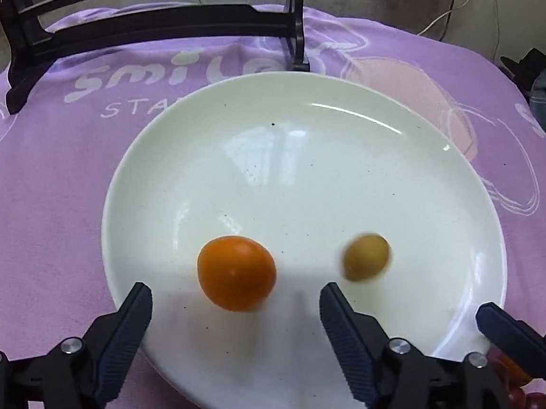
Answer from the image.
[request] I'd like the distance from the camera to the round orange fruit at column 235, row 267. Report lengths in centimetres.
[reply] Somewhere near 12.5 centimetres.
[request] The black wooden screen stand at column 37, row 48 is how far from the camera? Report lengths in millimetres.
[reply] Maybe 274 millimetres.
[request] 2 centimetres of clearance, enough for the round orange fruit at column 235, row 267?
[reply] No
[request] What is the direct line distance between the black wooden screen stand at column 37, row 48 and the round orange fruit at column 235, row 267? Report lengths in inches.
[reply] Approximately 15.2 inches.
